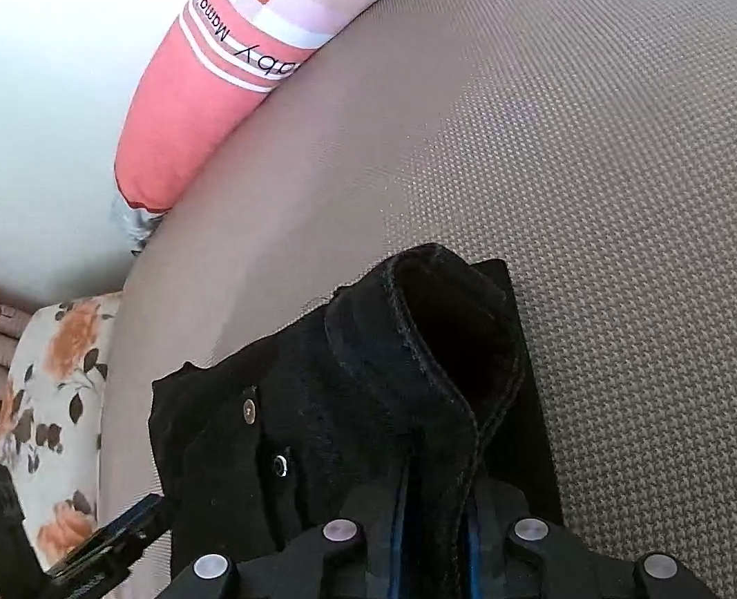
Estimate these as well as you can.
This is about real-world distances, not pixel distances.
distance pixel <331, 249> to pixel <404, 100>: 101 millimetres.
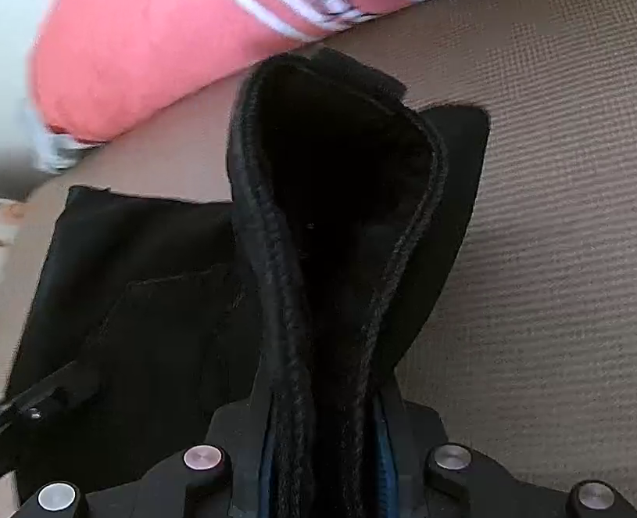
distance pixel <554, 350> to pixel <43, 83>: 480 millimetres.
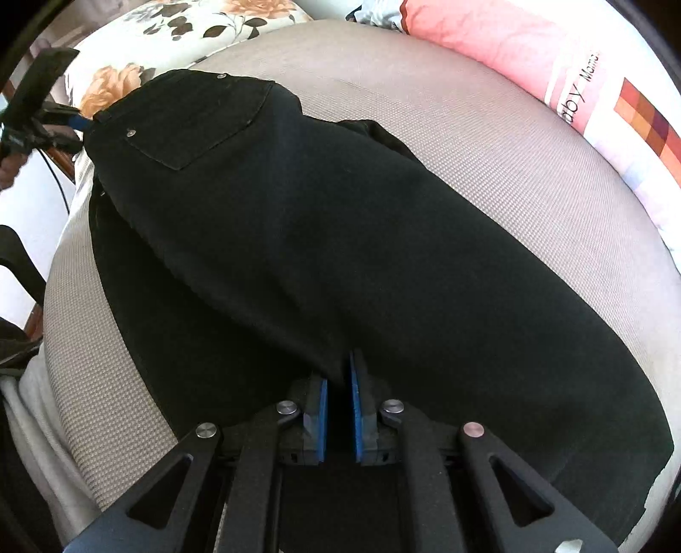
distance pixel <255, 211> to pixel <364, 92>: 186 millimetres.
